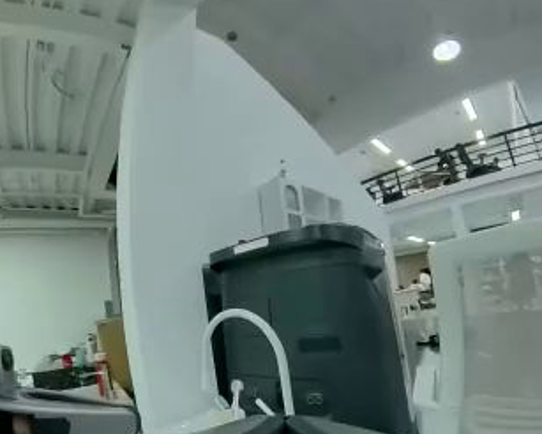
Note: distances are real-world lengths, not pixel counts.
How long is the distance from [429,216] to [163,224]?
5503 millimetres

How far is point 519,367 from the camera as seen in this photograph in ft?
0.930

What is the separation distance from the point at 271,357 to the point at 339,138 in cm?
617.9

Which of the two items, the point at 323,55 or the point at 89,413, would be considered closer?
the point at 89,413

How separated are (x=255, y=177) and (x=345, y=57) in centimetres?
367.8

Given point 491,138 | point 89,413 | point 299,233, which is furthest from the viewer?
point 491,138

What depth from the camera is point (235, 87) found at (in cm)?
273.7

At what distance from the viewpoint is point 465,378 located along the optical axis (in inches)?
13.32

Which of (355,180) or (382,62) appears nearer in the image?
(355,180)

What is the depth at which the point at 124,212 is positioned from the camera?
0.847 metres

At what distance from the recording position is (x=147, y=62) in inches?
39.96

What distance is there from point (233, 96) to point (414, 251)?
15.725ft

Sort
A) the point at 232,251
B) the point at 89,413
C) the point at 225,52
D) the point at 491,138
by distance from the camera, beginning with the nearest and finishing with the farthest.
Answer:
the point at 89,413 → the point at 232,251 → the point at 225,52 → the point at 491,138

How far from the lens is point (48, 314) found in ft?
9.419

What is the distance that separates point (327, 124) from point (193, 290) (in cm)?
620.5

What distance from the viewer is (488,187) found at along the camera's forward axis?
4.341m

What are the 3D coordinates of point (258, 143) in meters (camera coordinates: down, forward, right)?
(-0.711, 2.646, -0.121)

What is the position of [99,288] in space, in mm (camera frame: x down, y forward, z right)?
(927, 3501, -2540)

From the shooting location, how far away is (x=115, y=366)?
4.596 ft

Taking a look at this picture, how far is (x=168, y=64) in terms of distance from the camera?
108.2cm

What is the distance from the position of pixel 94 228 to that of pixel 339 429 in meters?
4.525

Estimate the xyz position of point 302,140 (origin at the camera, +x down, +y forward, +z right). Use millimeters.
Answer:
(-911, 3194, 363)

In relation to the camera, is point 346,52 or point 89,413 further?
point 346,52
